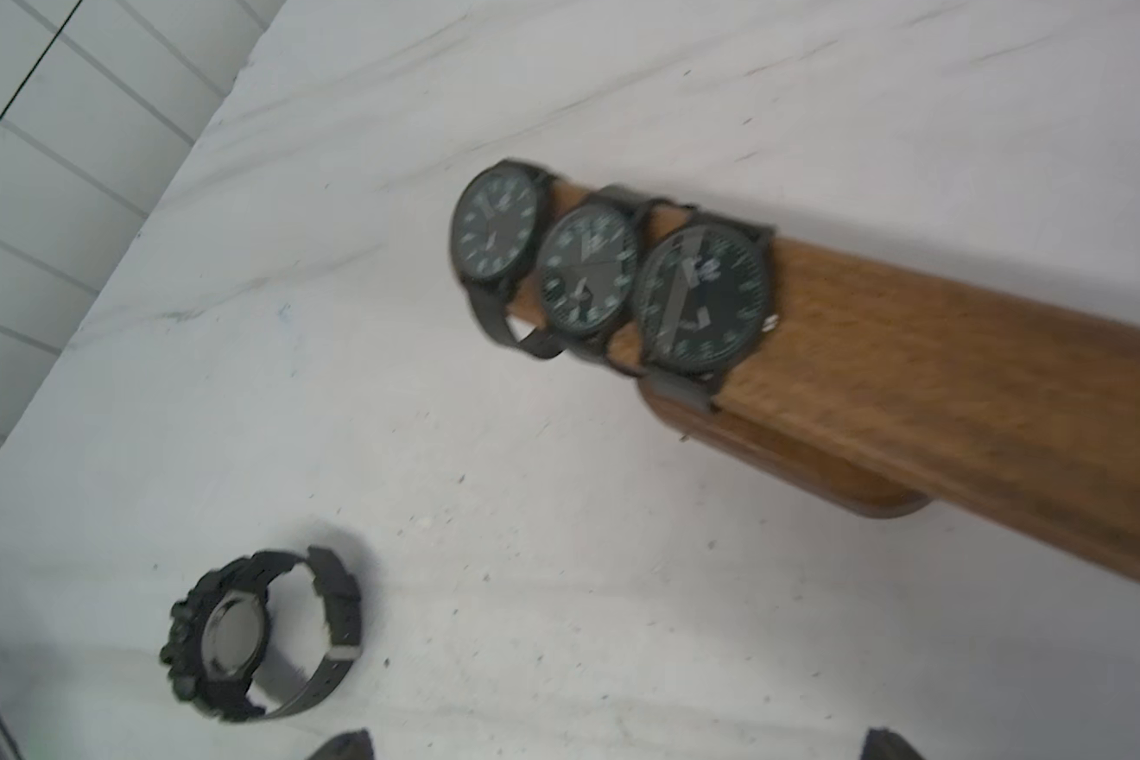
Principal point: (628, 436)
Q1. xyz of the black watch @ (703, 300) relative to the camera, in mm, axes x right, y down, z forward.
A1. (22, -30, 139)

